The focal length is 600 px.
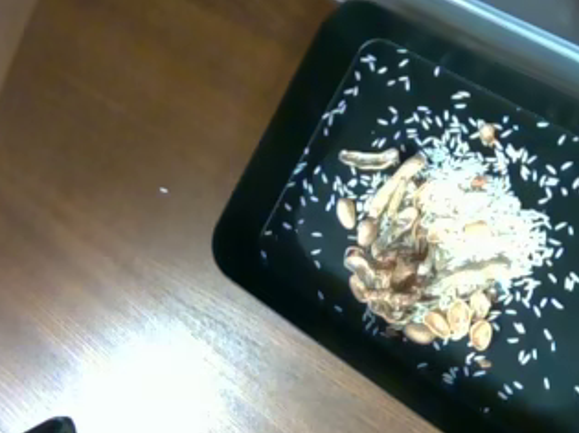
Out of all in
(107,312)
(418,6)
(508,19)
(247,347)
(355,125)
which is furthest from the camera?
(107,312)

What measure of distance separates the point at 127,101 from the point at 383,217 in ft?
0.752

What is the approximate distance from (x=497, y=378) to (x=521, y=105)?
16.2cm

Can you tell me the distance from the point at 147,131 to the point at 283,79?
118mm

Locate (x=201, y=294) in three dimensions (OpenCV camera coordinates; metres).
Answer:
(-0.061, 0.056, 0.440)

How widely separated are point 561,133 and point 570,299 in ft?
0.315

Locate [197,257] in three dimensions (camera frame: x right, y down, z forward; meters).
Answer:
(-0.064, 0.030, 0.444)

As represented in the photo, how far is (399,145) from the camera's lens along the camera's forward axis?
1.220ft

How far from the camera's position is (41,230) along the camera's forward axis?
0.517 metres

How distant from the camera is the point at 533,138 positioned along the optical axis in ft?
1.093

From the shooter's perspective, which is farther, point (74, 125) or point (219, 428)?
point (74, 125)

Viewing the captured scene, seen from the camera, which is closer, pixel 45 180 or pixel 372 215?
pixel 372 215

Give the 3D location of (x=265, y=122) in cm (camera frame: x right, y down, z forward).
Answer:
(-1.5, -6.5, 42.3)

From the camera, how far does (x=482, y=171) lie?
1.134ft

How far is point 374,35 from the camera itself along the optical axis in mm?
381

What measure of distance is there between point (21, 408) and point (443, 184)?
0.393m

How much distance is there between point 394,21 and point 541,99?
102 millimetres

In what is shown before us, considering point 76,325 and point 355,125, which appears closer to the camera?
point 355,125

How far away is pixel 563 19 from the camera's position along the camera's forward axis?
33.1cm

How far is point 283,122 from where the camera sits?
38.7 centimetres

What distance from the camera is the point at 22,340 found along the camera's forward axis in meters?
0.521

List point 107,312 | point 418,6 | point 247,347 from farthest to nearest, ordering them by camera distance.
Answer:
point 107,312
point 247,347
point 418,6

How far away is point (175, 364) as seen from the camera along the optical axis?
0.448 m
